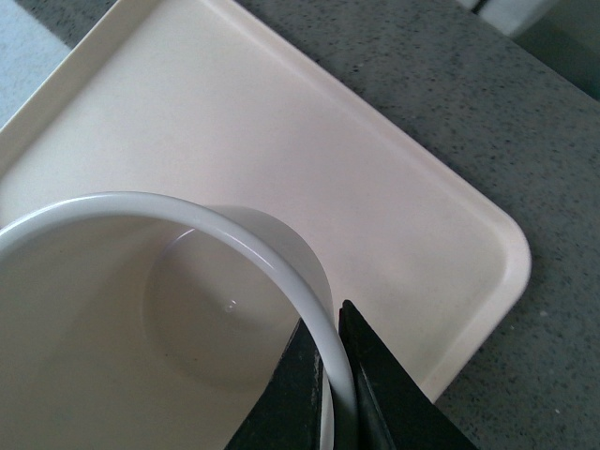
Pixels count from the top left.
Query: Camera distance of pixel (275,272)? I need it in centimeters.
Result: 7
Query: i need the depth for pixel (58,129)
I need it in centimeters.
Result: 24
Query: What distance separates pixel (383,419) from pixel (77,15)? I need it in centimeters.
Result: 31
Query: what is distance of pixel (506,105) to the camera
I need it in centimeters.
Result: 24
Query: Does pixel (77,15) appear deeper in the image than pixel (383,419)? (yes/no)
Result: Yes
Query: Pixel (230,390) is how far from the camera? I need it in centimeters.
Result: 16
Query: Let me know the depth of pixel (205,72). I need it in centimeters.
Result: 24
